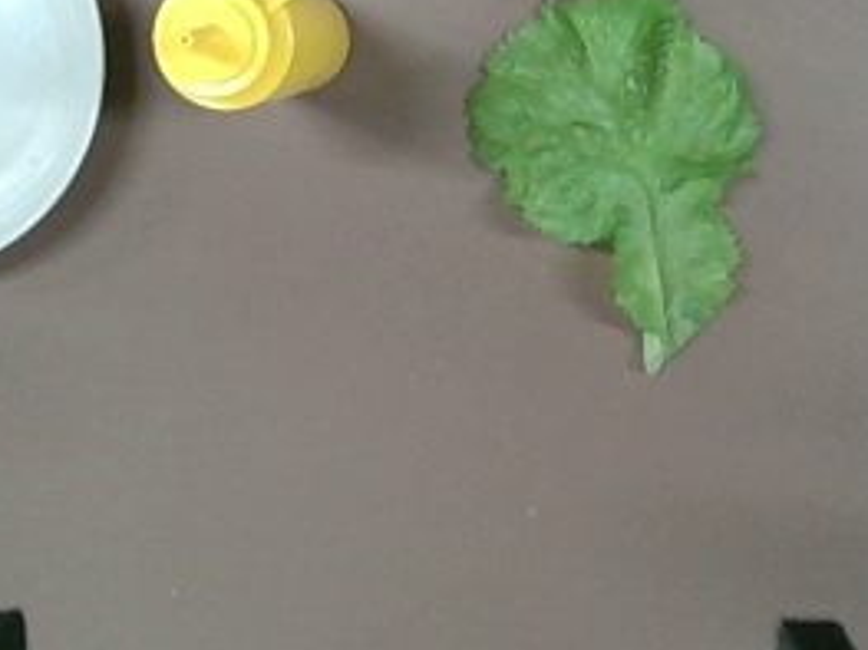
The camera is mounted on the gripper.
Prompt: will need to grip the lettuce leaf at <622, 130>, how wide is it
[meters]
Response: around 0.143 meters

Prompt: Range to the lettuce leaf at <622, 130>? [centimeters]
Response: around 54.7 centimeters

